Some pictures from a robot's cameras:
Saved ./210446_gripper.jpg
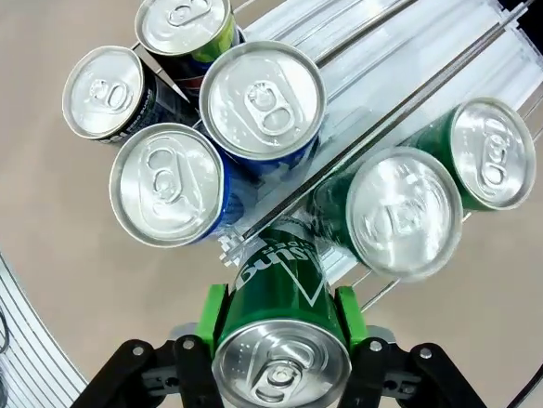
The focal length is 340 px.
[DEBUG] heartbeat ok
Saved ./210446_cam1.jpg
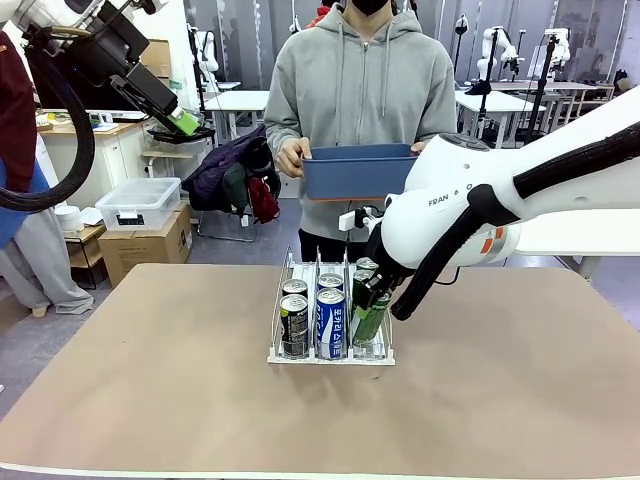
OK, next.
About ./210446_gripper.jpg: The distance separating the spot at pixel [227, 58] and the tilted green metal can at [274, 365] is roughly 4.7 inches.
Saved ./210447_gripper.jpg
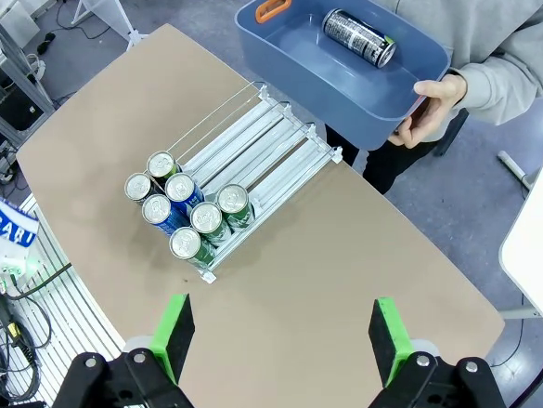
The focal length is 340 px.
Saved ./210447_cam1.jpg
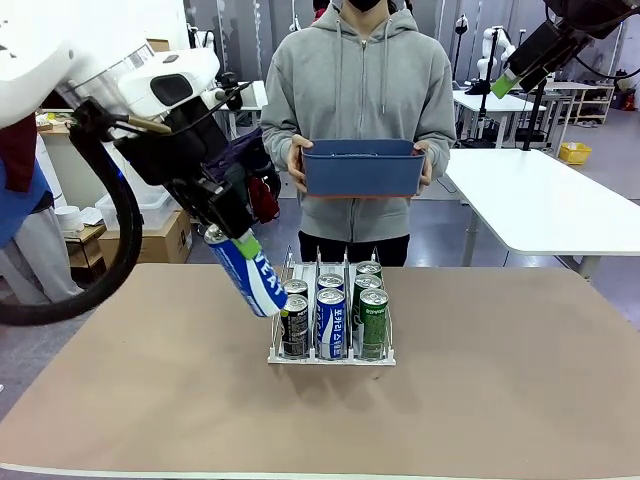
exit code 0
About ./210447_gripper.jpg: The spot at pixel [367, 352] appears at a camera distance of 22.8 inches.
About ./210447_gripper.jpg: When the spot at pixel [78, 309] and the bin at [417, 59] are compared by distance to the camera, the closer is the bin at [417, 59].
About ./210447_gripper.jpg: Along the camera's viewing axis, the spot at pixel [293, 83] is 19.7 inches out.
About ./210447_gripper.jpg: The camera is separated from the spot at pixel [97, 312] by 29.3 inches.
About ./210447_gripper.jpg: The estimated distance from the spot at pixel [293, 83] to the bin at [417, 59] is 8.5 inches.
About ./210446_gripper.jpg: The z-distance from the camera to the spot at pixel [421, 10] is 10.2 inches.
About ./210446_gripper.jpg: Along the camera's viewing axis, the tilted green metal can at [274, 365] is 3.8 inches out.
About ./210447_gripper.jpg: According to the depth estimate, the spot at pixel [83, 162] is 28.8 inches from the camera.
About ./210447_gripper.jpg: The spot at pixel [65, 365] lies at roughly 27.6 inches from the camera.
